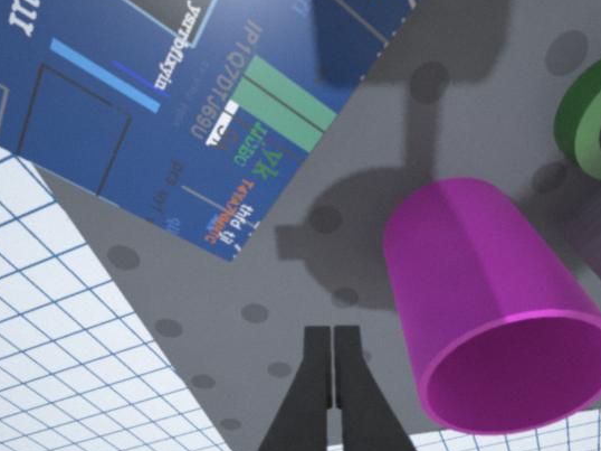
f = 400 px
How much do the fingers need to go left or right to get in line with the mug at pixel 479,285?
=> Right: 2.0 inches.
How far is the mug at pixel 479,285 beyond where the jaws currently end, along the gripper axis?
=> About 0.6 inches.
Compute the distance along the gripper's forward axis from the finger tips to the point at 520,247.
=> About 1.3 inches.
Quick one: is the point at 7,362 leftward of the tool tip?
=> Yep.
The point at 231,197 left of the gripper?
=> Yep.
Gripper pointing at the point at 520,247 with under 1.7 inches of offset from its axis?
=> Nope.
